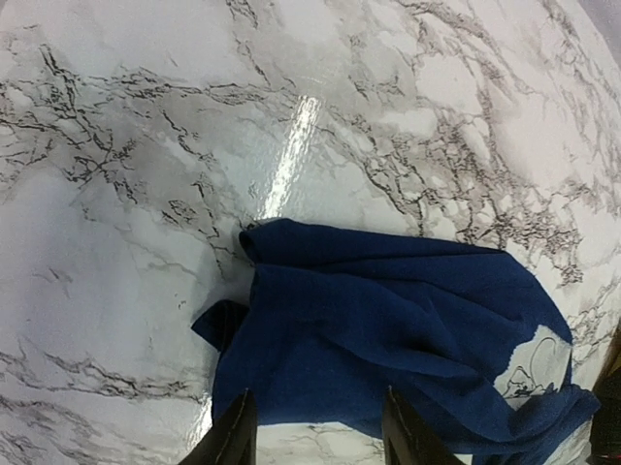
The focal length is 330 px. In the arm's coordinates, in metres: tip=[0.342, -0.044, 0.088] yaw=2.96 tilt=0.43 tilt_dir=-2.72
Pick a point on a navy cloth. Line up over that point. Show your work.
Navy cloth: at (356, 314)
Spot straight below the gripper: (269, 320)
Error right in the image ≈ 0.045 m
Error up in the image ≈ -0.003 m
Image right, in the arm's axes = (cos(yaw), sin(yaw)) = (cos(2.96), sin(2.96)) = (-0.984, 0.181)
Image up, in the arm's axes = (-sin(yaw), cos(yaw)) = (-0.181, -0.984)
Move = error right * image right + error up * image up = 0.045 * (-0.984, 0.181) + (-0.003) * (-0.181, -0.984) = (-0.044, 0.011) m
New position = tip + move = (0.342, -0.044) + (-0.044, 0.011) = (0.298, -0.033) m
Distance to move = sqrt((-0.044)^2 + 0.011^2) = 0.045 m
Lined up already (within 0.02 m)? 0.045 >= 0.02, so no
